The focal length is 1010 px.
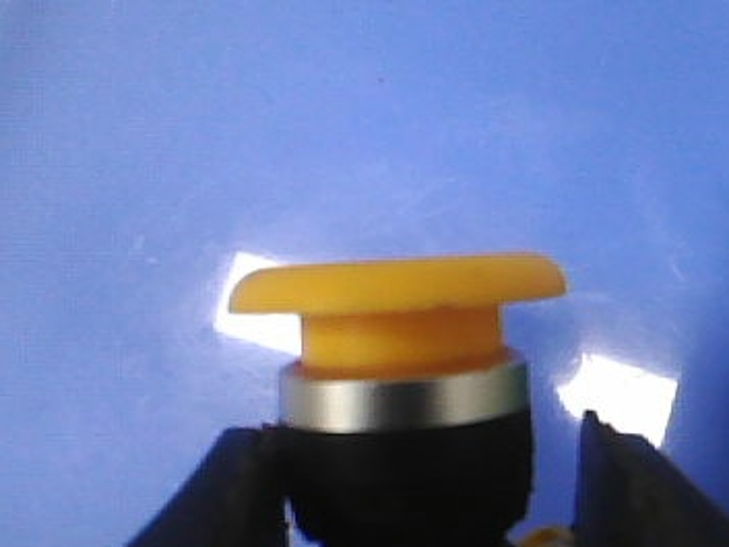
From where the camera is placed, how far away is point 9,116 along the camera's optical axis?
0.231 metres

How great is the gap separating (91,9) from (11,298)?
67 millimetres

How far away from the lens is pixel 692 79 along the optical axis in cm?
21.3

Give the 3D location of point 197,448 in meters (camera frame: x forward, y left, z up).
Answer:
(0.218, 0.035, -0.037)

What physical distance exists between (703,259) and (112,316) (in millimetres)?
127

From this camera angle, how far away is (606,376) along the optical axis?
20.8 centimetres

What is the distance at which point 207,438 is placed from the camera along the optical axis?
218 mm

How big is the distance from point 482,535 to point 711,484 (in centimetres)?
10.8

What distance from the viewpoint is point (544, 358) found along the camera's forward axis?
210 mm

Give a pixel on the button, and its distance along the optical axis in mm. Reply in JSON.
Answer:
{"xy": [395, 314], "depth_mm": 115}

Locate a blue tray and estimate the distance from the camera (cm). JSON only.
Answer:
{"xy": [385, 25], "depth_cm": 22.3}

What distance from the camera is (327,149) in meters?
0.222

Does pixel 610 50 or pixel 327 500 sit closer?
pixel 327 500

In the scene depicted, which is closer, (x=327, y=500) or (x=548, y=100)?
(x=327, y=500)

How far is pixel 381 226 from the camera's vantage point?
0.218 m

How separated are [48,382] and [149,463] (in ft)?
0.093

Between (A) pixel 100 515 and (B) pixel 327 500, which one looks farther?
(A) pixel 100 515

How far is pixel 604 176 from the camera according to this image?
21.3 centimetres

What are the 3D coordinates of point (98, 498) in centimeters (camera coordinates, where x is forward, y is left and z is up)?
(21.9, 5.6, -4.8)
